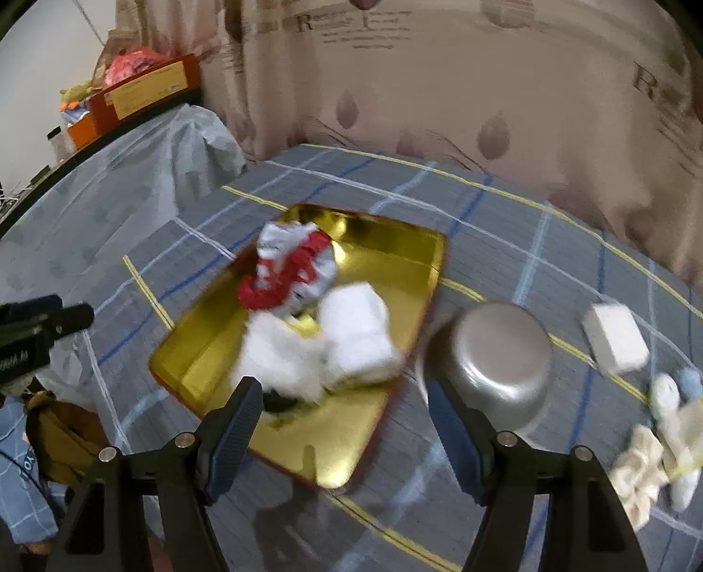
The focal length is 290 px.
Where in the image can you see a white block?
(617, 337)

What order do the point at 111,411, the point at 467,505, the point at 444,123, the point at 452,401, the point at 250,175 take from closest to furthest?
the point at 452,401, the point at 467,505, the point at 111,411, the point at 444,123, the point at 250,175

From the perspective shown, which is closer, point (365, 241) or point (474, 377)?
point (474, 377)

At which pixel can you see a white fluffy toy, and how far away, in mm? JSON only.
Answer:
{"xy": [283, 358], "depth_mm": 177}

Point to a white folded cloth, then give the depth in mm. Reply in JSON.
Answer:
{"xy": [356, 327], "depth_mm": 210}

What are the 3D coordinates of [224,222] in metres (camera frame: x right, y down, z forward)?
(-0.186, -0.096, 0.393)

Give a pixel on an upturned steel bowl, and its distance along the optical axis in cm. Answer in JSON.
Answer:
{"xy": [502, 358], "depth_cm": 18.0}

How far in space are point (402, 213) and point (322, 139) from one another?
13.89 inches

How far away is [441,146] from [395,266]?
295 mm

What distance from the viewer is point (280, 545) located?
0.130 metres

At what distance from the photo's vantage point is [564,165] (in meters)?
0.327

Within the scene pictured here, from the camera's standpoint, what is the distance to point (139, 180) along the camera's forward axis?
0.636 meters

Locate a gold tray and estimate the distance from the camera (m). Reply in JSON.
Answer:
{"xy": [196, 367], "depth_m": 0.228}

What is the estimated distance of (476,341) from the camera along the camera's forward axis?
191 mm

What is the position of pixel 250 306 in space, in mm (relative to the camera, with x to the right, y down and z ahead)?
(-77, 15, 212)

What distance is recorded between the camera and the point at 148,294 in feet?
0.982

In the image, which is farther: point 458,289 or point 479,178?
point 479,178

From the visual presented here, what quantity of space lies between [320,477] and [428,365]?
11.8 cm

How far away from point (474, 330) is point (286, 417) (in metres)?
0.155

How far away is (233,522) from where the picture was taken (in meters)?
0.138

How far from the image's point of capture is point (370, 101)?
1.538ft

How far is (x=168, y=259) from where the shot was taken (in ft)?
1.134
